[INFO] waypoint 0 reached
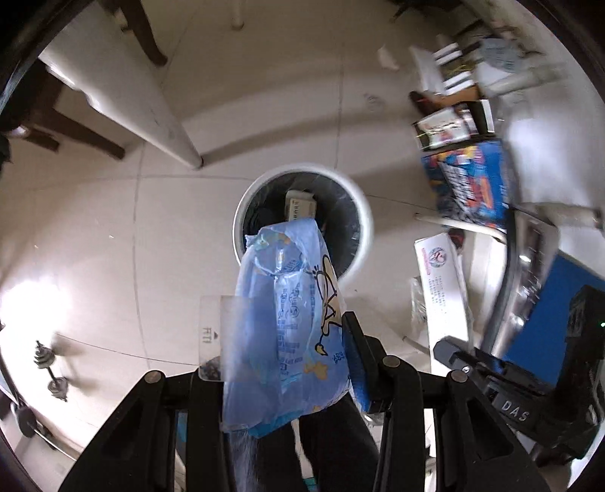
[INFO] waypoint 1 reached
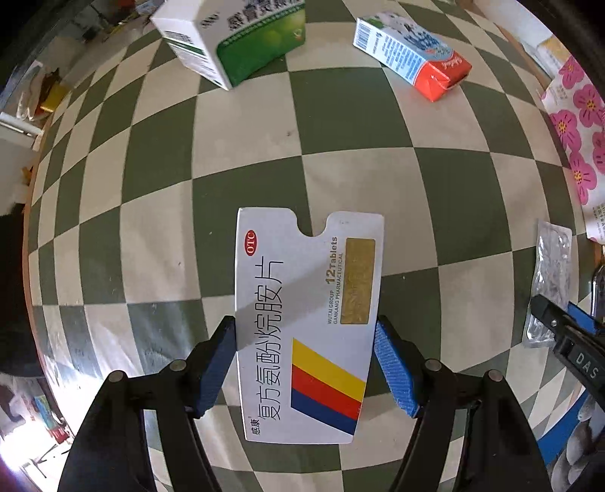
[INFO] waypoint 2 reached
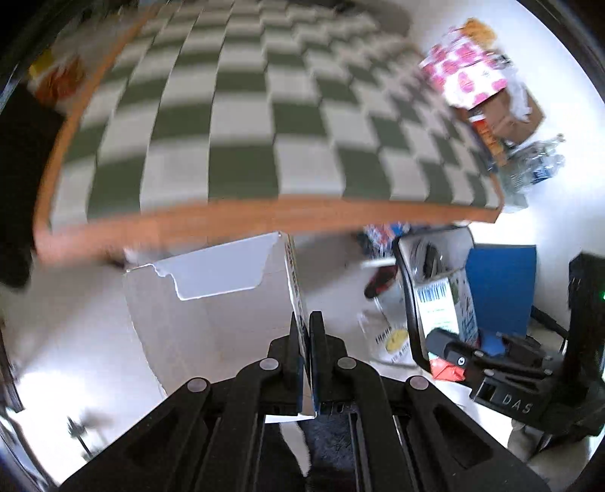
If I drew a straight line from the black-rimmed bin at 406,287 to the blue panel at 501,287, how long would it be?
33.3 cm
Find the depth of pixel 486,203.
36.8 cm
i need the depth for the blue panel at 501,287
52.4 cm
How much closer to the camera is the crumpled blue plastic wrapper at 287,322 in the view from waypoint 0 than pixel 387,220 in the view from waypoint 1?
3.5 cm
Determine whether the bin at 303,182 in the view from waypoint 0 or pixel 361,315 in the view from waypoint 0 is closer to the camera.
The bin at 303,182 in the view from waypoint 0
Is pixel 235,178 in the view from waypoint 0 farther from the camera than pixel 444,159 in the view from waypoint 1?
Yes
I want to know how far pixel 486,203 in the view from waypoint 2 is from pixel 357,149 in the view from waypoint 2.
32.9 cm
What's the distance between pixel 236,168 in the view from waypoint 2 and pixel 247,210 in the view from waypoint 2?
4.8 cm
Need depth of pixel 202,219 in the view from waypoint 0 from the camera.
59.2 cm
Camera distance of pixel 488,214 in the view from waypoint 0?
52.5 cm
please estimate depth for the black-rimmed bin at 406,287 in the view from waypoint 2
62.3 cm
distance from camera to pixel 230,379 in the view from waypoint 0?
7.1 cm
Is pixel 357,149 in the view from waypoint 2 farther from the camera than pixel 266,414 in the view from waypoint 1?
Yes
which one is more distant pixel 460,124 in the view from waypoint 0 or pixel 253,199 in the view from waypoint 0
Pixel 460,124 in the view from waypoint 0
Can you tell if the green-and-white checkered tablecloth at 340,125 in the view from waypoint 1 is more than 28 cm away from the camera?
No
